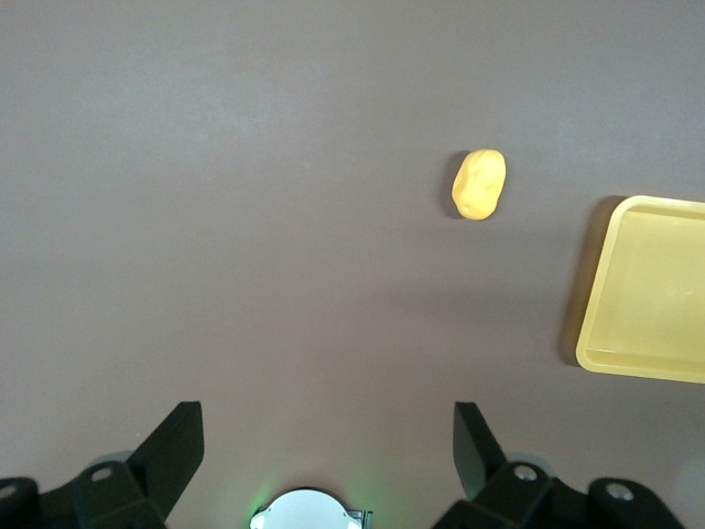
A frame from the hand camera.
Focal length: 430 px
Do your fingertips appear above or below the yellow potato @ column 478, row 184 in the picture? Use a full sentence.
In the picture, the fingertips are below the yellow potato @ column 478, row 184.
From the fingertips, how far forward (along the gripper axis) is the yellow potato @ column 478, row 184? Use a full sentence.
Only counting the approach direction, the yellow potato @ column 478, row 184 is forward of the fingertip plane by 15.5in.
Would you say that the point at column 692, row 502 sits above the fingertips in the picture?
No.
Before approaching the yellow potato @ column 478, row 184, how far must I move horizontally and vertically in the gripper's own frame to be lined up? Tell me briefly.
You'd move 6.6in right and 5.4in up.
